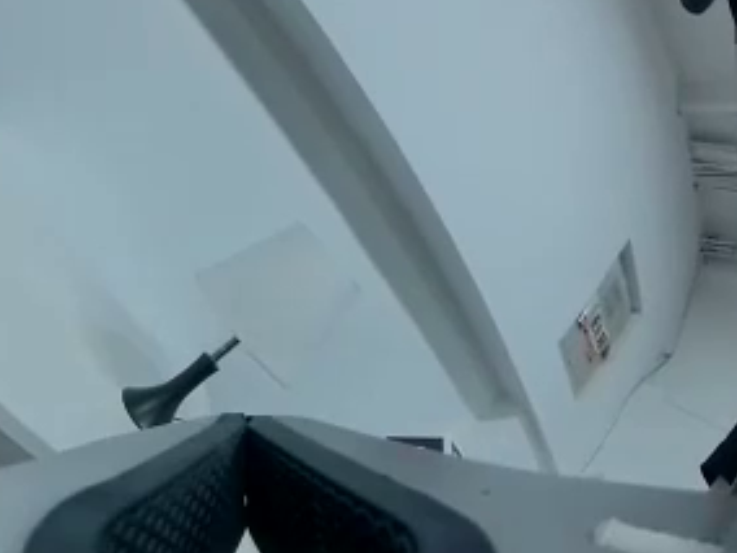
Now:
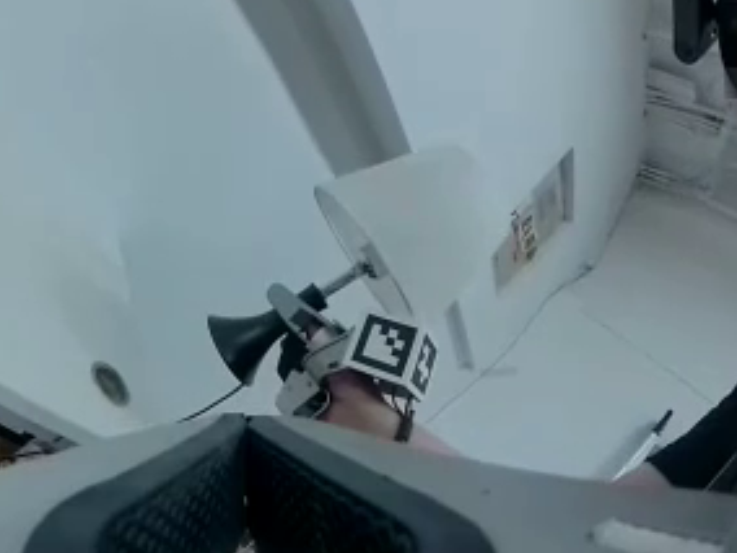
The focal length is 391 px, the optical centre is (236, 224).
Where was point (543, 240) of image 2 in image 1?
[615, 336]
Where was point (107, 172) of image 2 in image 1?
[190, 307]
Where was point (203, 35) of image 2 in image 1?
[272, 183]
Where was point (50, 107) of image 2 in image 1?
[141, 250]
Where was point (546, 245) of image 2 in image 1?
[619, 341]
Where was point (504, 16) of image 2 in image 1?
[541, 129]
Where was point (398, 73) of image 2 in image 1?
[449, 201]
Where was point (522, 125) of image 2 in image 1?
[575, 227]
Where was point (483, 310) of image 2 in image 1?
[562, 415]
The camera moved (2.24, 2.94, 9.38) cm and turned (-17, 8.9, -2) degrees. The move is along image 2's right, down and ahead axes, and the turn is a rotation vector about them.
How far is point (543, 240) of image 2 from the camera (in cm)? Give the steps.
Match in image 1: (615, 336)
Lens distortion: too large to triangulate
Depth ≈ 147.7 cm
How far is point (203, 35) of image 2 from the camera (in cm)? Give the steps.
Match in image 1: (272, 183)
Lens distortion: too large to triangulate
Depth ≈ 78.4 cm
